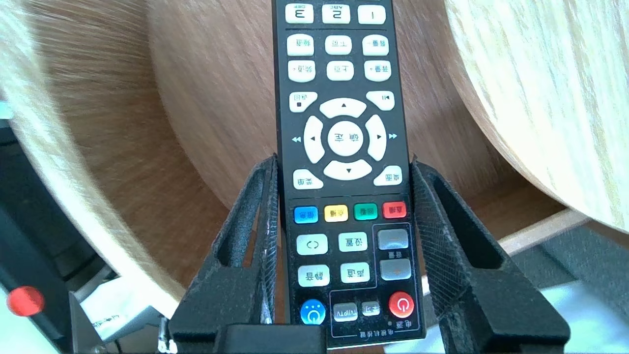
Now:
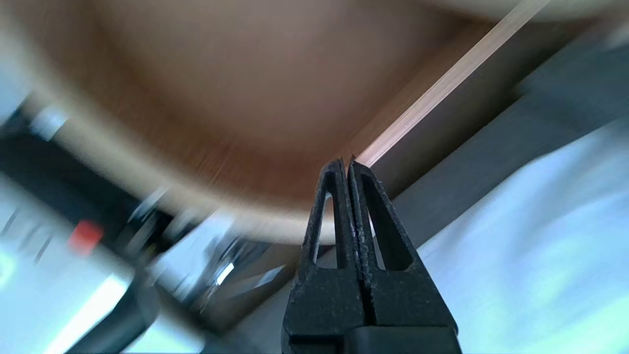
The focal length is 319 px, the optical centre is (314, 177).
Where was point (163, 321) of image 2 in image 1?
out of view
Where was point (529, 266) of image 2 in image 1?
out of view
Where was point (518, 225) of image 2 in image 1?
out of view
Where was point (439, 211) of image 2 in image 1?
hidden
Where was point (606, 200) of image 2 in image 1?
out of view
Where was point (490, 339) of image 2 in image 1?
out of view
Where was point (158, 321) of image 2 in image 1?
out of view
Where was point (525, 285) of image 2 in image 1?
out of view
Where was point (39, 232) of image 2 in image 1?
out of view
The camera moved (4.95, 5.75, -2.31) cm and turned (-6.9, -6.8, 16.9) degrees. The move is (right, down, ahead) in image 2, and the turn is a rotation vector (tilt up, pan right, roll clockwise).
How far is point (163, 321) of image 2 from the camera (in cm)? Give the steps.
Match in image 1: out of view, so can't triangulate
Estimated depth ≈ 28.2 cm
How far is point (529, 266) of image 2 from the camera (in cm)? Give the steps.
Match in image 1: out of view, so can't triangulate
Estimated depth ≈ 40.9 cm
